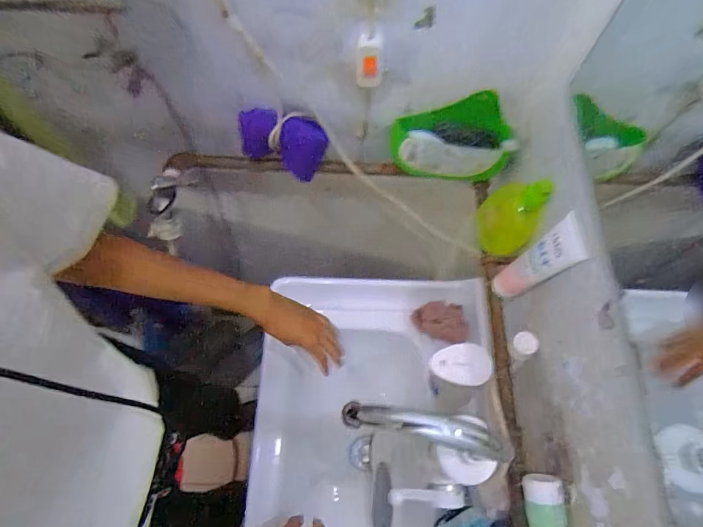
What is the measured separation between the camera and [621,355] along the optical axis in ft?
1.297

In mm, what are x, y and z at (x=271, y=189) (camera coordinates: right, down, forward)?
(-167, -154, 860)

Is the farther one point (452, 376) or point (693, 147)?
point (693, 147)

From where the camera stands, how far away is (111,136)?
664mm

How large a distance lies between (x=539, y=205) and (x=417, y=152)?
0.197 m

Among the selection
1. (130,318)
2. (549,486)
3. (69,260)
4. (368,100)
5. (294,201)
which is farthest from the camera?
(294,201)

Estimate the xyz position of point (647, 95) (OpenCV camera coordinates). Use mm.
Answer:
(433, -247, 604)

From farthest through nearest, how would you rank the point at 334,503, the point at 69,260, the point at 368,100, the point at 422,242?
the point at 422,242 > the point at 334,503 > the point at 368,100 > the point at 69,260

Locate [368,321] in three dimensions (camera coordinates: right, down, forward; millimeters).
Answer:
(33, 111, 785)

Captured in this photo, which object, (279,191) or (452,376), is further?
(279,191)

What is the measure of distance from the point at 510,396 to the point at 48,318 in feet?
1.743

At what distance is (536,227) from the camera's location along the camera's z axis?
575 mm

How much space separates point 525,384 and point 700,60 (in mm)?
490

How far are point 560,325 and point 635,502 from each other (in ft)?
0.658

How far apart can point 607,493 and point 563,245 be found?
10.09 inches

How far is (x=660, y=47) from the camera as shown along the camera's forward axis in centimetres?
53.2

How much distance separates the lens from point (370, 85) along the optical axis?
0.590 meters

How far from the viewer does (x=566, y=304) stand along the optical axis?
502 millimetres

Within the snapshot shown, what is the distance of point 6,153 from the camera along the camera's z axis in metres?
0.310

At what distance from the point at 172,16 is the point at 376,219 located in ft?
1.794

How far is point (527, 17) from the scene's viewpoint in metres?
0.498

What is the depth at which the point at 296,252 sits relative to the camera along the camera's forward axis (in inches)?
42.66

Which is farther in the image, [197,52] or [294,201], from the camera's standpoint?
[294,201]
